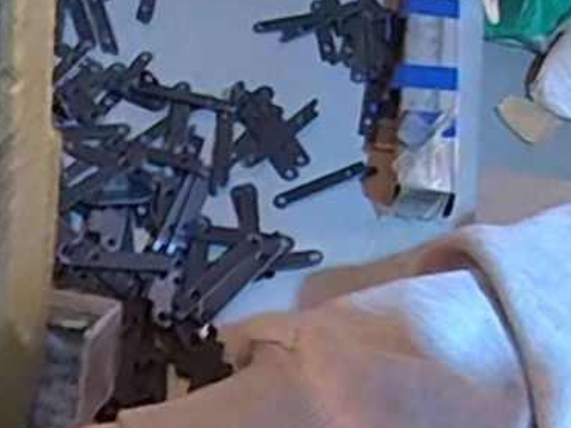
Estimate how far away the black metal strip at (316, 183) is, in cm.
43.3
